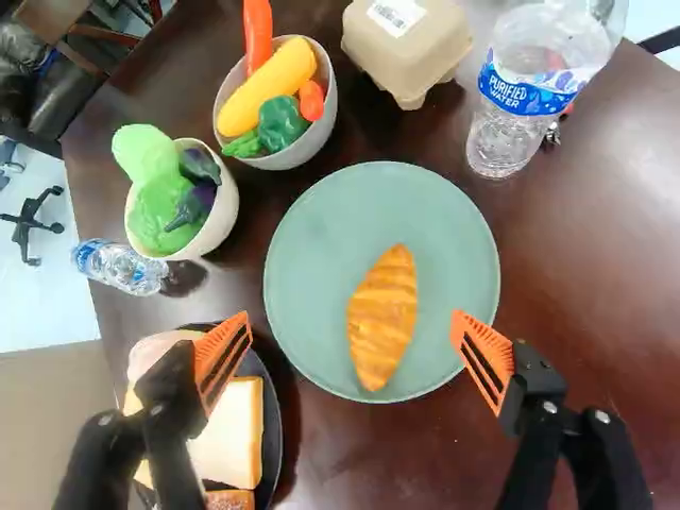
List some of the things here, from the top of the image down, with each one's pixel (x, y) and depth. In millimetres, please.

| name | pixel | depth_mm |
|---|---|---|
| orange toy carrot | [257, 14] | 289 |
| beige egg carton | [408, 48] | 249 |
| clear plastic water bottle | [541, 55] | 143 |
| yellow toy corn | [293, 64] | 293 |
| orange toy carrot | [311, 95] | 260 |
| green toy bell pepper | [282, 123] | 279 |
| white bowl | [317, 134] | 290 |
| purple toy eggplant | [198, 165] | 293 |
| purple toy eggplant | [199, 201] | 283 |
| white bowl | [221, 219] | 315 |
| green plate | [325, 243] | 305 |
| clear plastic water bottle | [103, 260] | 358 |
| toy bread slice | [381, 312] | 230 |
| black plate | [252, 364] | 304 |
| toy bread slice | [228, 447] | 280 |

